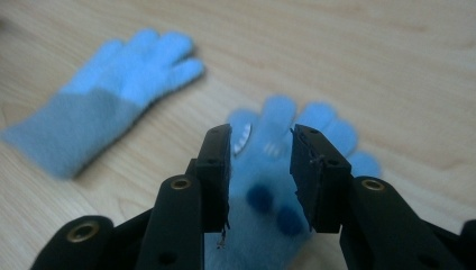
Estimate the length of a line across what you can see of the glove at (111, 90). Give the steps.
Real size ~ 12.7 cm
Edges: (29, 158), (182, 34)
Apparent size = sqrt((182 - 29)**2 + (158 - 34)**2) = 197 px
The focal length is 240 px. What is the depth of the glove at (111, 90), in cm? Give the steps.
Distance from the camera = focal length * real size / apparent size = 240 * 12.7 / 197 = 15.5 cm
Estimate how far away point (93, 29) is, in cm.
21.4
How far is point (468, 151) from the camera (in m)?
0.14
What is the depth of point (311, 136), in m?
0.09
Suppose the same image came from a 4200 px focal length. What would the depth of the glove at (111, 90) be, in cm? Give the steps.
Distance from the camera = focal length * real size / apparent size = 4200 * 12.7 / 197 = 270.8 cm
